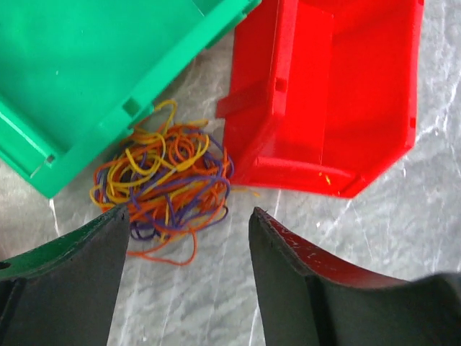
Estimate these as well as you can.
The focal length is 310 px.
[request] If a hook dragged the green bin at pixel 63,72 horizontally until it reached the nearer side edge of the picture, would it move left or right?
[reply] Left.
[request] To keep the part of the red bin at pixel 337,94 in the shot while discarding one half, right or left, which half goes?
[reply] Left.
